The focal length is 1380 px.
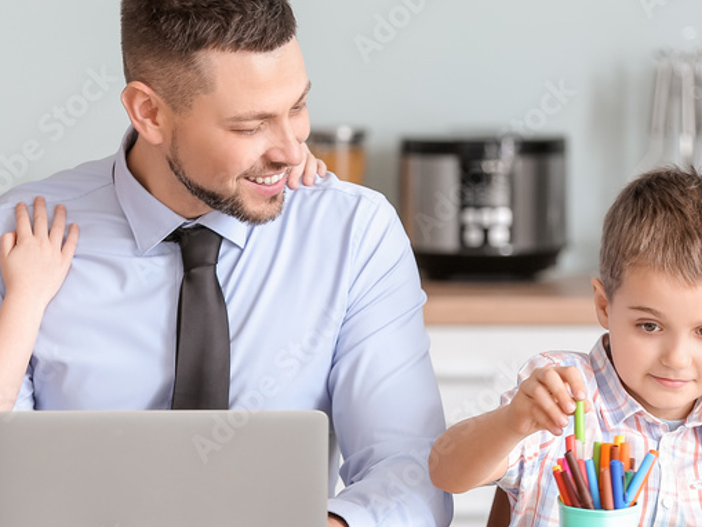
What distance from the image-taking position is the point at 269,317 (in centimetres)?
167

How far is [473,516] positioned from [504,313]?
395mm

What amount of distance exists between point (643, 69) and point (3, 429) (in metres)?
2.18

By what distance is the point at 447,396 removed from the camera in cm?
258

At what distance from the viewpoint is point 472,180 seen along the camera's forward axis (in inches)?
110

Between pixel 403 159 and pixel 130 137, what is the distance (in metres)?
1.19

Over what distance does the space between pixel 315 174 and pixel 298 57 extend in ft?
0.55

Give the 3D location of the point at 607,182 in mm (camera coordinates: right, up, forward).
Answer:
(577, 182, 3102)

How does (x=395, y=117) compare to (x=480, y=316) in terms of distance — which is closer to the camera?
(x=480, y=316)

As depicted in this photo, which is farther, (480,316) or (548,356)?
(480,316)

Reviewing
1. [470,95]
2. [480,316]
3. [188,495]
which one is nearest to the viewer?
[188,495]

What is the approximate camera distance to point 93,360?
1.65m

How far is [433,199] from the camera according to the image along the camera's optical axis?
282cm

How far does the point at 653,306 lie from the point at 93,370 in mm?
660

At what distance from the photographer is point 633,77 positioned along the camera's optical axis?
3.05 metres

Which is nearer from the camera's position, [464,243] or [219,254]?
[219,254]

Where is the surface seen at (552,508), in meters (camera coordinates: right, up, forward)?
(0.22, -0.26, 1.50)

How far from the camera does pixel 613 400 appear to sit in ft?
4.94

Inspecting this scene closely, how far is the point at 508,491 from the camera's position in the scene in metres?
1.53

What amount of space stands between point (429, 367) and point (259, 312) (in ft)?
0.71

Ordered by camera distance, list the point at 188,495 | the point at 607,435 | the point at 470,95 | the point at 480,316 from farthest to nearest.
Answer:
the point at 470,95, the point at 480,316, the point at 607,435, the point at 188,495

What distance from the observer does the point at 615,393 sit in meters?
1.50

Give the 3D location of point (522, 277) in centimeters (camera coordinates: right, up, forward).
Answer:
(35, -3, 286)
